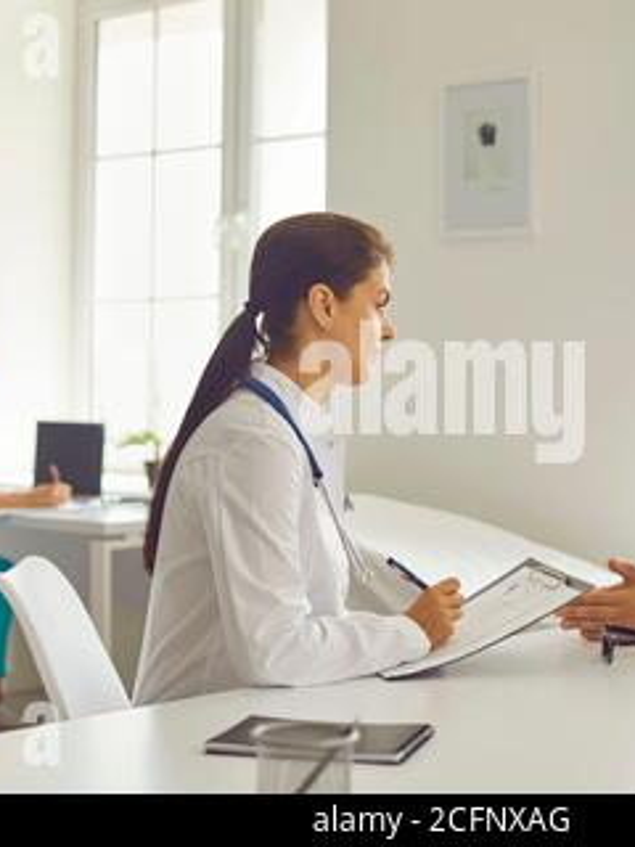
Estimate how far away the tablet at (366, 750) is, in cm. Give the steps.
Endpoints: (213, 736), (425, 745)
Real size ≈ 20.4 cm
Size in pixels = √((425 − 213)² + (745 − 736)²) = 212 px
Focal length ≈ 1530 px
Distance = focal length × real size / size in pixels = 1530 × 20.4 / 212 = 147.2 cm
